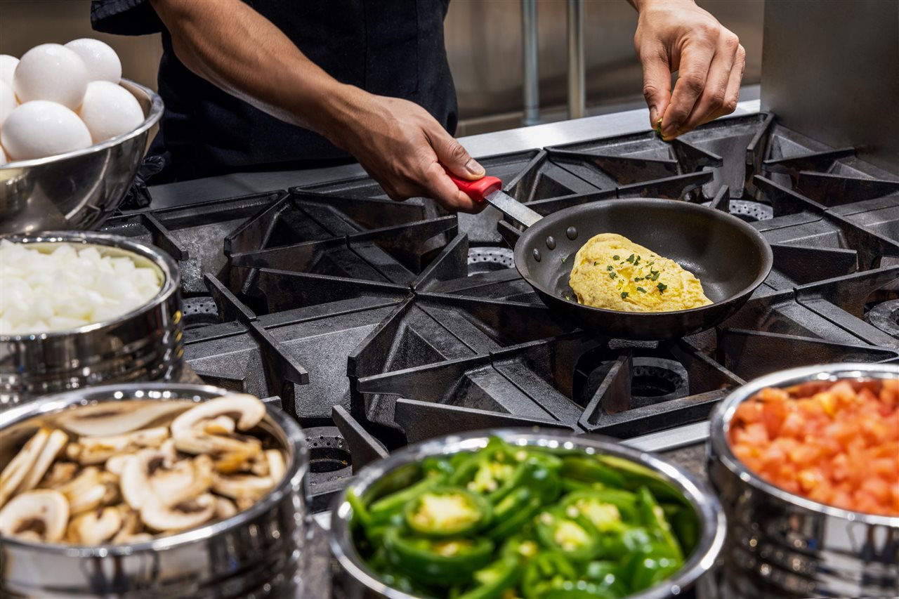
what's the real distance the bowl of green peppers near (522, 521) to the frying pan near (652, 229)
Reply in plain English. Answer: It's about 22.6 inches.
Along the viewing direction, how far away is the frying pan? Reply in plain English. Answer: About 49.1 inches from the camera.
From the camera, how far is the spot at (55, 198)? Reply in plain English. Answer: About 40.7 inches from the camera.
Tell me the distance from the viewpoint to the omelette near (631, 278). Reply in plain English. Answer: I'd estimate 44.7 inches.
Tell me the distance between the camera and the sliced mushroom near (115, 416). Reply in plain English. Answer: Maybe 31.5 inches.
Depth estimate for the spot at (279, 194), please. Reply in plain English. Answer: About 53.8 inches.
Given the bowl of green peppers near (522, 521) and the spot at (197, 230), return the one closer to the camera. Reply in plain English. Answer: It's the bowl of green peppers near (522, 521).
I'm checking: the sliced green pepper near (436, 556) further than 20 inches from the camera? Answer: yes
